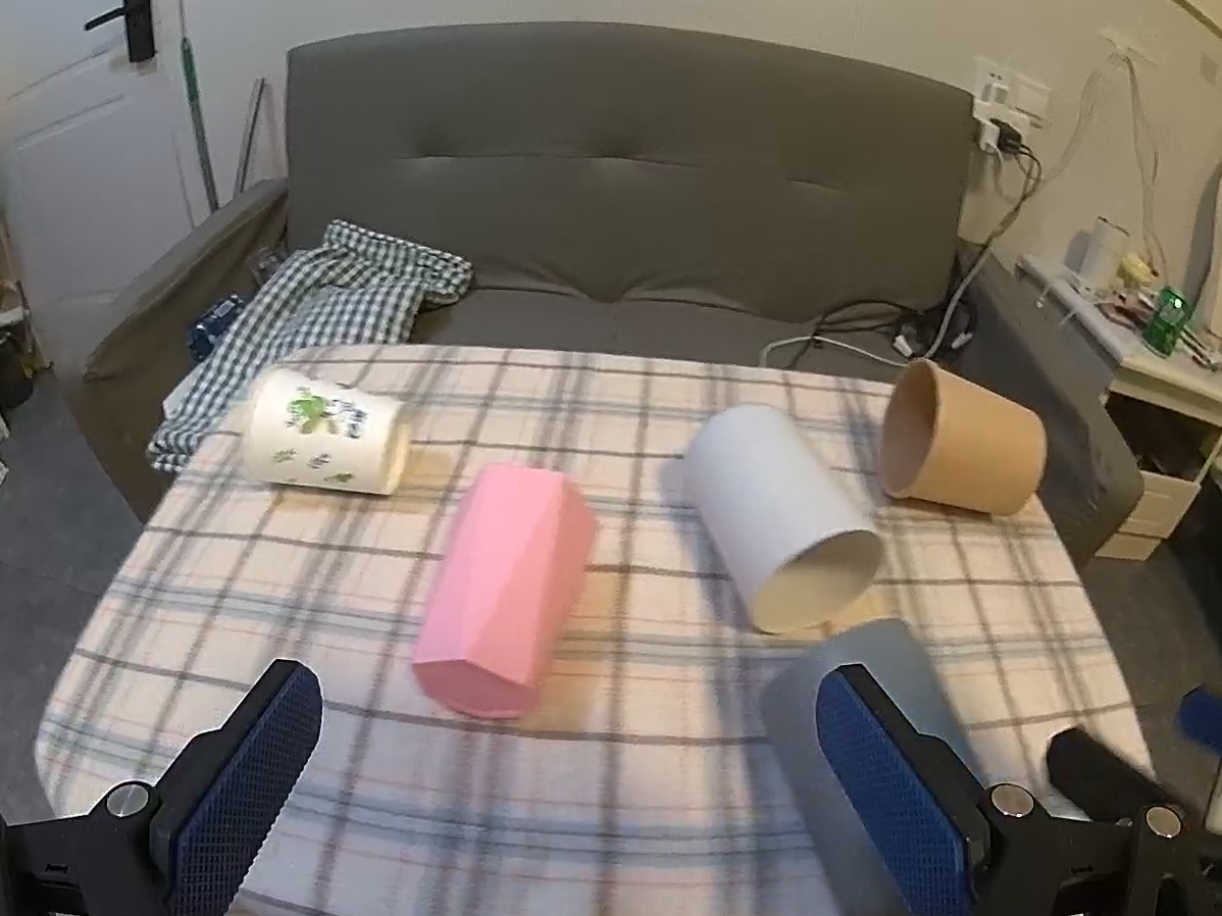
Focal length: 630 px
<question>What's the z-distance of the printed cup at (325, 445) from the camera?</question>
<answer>About 0.314 m.</answer>
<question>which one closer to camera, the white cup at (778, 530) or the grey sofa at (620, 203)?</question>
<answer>It looks like the white cup is nearer.</answer>
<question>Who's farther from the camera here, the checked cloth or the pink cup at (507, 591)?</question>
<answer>That's the checked cloth.</answer>
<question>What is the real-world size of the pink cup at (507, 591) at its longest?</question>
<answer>Roughly 0.111 m at its longest.</answer>
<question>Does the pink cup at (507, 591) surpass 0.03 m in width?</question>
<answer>Yes.</answer>
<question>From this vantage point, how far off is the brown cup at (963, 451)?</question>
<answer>0.305 m or so.</answer>
